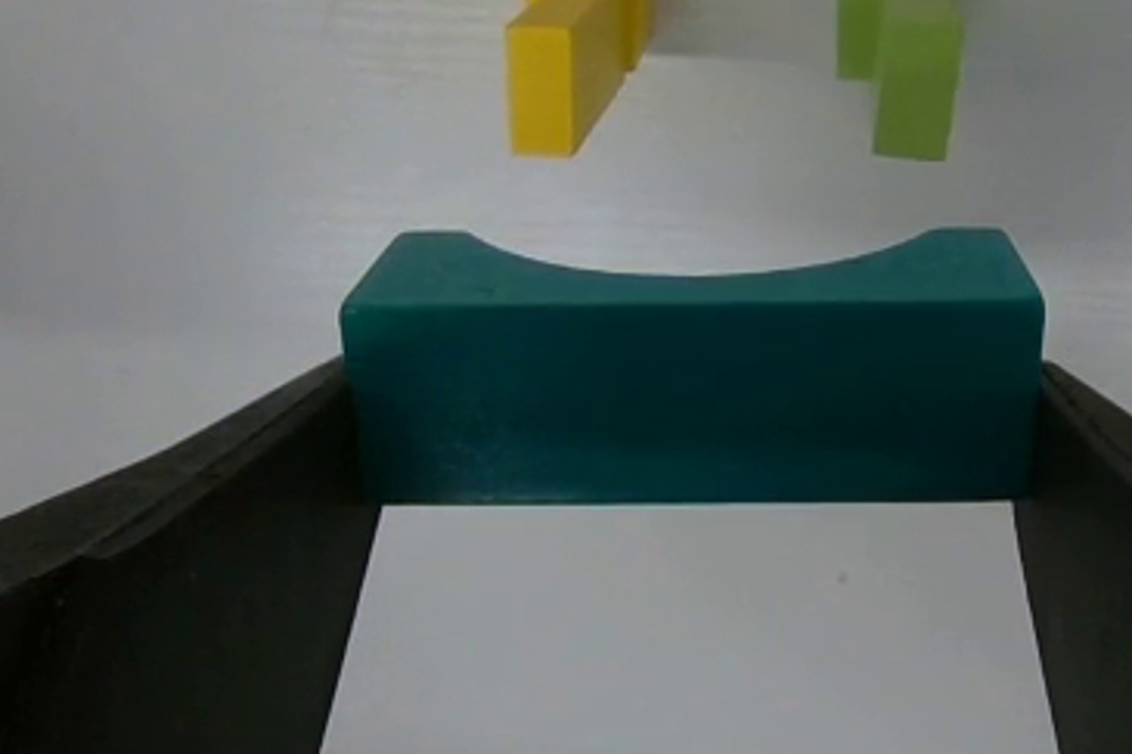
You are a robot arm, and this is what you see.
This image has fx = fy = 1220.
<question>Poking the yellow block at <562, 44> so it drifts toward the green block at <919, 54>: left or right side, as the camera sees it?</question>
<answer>Left.</answer>
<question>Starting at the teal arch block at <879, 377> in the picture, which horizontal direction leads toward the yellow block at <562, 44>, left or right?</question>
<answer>Left.</answer>
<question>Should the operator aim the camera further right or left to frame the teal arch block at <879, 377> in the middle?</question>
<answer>Right.</answer>
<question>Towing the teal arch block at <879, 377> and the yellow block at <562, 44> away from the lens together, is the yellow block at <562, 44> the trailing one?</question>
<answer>No.</answer>
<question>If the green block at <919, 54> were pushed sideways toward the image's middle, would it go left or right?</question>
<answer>Left.</answer>
